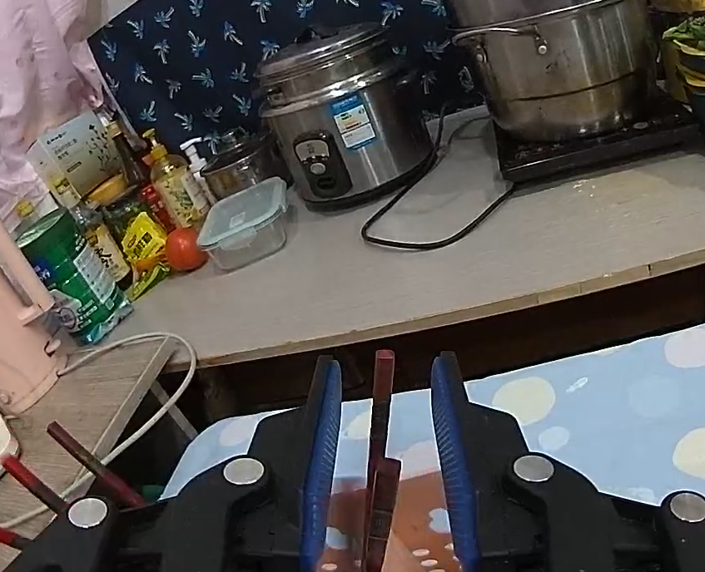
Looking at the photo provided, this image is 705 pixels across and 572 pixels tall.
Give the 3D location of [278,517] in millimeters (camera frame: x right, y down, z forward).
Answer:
(-12, 36, 73)

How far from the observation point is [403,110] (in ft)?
2.520

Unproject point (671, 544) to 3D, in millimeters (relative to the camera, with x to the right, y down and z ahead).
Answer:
(44, 38, 56)

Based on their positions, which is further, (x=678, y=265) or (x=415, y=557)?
(x=678, y=265)

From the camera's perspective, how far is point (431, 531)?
0.806 ft

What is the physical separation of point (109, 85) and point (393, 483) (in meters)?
1.246

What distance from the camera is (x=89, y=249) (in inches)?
30.34

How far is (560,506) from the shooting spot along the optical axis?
0.218 feet

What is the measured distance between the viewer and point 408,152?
78.9 cm

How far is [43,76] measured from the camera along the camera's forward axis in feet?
2.978

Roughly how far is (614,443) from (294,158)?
2.036ft

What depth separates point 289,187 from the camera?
103.0 centimetres

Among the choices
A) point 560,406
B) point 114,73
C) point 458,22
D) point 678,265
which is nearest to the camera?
point 560,406

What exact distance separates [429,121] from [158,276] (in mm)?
613

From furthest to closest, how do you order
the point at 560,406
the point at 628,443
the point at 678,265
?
the point at 678,265
the point at 560,406
the point at 628,443

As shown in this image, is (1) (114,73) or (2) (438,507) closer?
(2) (438,507)

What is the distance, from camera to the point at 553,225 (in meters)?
0.555

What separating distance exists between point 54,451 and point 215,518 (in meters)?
0.575

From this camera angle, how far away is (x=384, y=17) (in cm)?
89.2

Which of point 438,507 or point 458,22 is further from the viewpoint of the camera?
point 458,22

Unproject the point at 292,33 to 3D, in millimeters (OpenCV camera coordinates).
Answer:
(-127, -504, 946)

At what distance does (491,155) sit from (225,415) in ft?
1.925

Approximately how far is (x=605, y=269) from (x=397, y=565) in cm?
35.3
